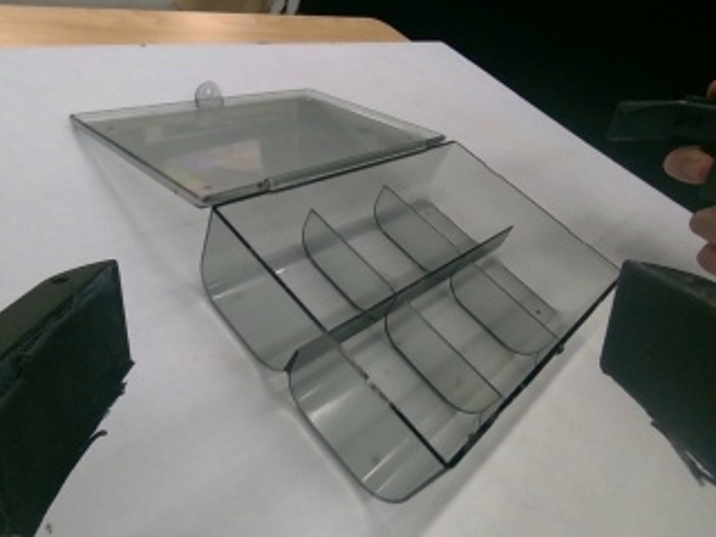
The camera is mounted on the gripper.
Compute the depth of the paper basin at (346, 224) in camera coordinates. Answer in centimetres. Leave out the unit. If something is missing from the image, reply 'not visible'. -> not visible
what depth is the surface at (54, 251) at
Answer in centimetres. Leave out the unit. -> 19.2
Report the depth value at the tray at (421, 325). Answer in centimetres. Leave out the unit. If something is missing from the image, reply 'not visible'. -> 24.2
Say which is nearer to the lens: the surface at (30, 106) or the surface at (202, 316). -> surface at (202, 316)
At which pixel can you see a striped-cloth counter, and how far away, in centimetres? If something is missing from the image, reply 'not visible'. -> not visible
